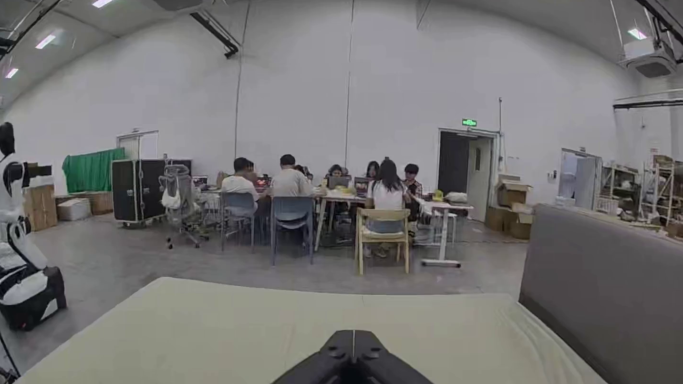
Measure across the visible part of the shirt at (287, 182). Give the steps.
Actual span ≈ 44.6 cm
Opposite edges: (272, 182), (310, 182)
Span in pixels = 310 − 272 = 38 px
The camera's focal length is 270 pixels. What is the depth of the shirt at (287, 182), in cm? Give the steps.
Depth = focal length × actual span ÷ span in pixels = 270 × 44.6 ÷ 38 = 316.9 cm
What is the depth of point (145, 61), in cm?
523.5
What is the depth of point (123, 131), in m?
5.581
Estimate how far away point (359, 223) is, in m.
3.007
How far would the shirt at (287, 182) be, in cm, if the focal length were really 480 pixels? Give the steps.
Depth = focal length × actual span ÷ span in pixels = 480 × 44.6 ÷ 38 = 563.4 cm
